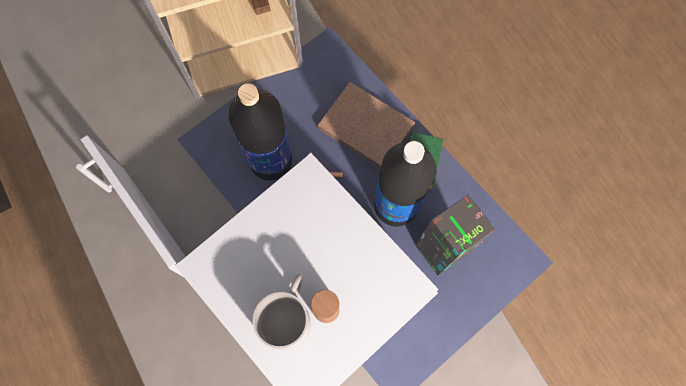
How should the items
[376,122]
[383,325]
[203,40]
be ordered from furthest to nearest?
[376,122], [203,40], [383,325]

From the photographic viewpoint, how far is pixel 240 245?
982mm

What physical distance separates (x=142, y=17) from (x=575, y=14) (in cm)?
166.2

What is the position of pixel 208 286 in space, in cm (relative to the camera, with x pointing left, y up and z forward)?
(21.5, -15.0, 96.3)

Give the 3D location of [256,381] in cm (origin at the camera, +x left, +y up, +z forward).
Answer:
(15.8, -34.5, 110.6)

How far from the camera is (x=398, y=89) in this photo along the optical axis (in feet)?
7.199

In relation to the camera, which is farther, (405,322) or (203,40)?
(203,40)

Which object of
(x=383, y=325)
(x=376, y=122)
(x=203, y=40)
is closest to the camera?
(x=383, y=325)

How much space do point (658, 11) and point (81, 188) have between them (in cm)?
214.3

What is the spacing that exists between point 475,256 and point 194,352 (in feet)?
1.839

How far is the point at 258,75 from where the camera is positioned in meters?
1.263

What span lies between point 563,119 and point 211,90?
1.400 m

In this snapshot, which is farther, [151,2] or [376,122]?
[376,122]

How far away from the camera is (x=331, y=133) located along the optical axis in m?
1.216

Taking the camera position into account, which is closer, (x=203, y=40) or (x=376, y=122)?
(x=203, y=40)

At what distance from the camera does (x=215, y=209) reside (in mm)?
1196

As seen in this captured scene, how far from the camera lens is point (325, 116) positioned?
1226 mm

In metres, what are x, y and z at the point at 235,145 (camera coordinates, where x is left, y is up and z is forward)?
(0.220, 0.096, 1.231)

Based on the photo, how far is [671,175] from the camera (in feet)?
6.908

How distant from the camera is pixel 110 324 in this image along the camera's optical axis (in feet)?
6.425

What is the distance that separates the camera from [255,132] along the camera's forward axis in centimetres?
97.9

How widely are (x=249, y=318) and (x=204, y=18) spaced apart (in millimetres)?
568

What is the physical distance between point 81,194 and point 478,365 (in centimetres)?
84.1
